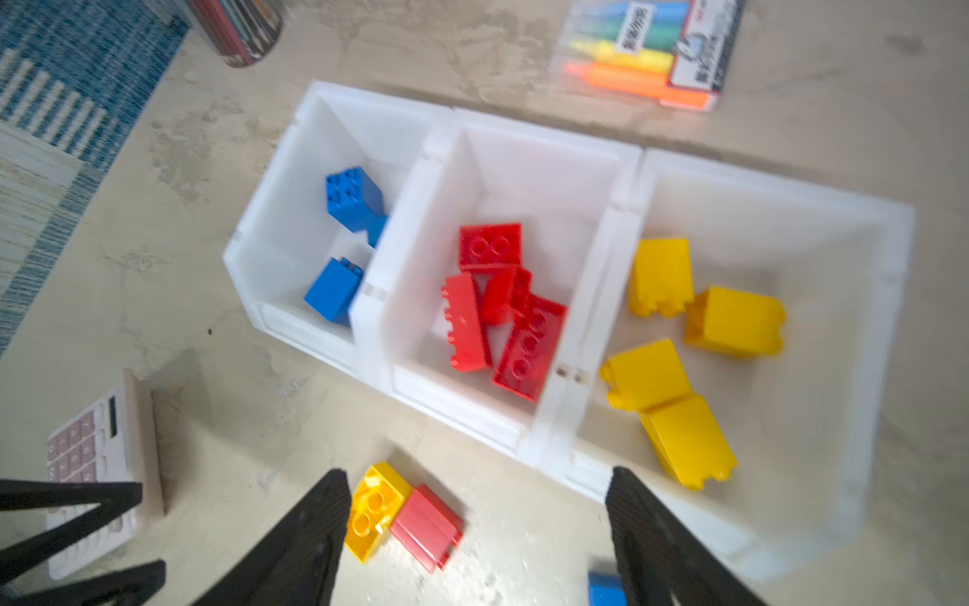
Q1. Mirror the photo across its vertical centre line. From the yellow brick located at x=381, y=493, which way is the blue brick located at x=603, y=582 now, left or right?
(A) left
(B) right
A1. A

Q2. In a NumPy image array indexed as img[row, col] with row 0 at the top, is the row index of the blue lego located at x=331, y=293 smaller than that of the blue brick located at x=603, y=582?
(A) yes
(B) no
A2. A

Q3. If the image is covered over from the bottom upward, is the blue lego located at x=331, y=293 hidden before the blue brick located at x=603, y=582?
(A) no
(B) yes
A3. A

